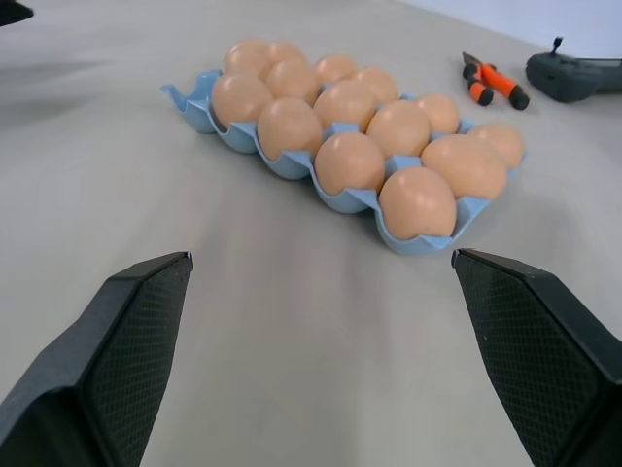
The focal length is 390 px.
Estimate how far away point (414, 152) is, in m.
0.251
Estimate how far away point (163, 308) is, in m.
0.082
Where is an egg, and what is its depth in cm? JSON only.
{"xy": [473, 169], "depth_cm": 22.8}
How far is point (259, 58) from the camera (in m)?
0.322
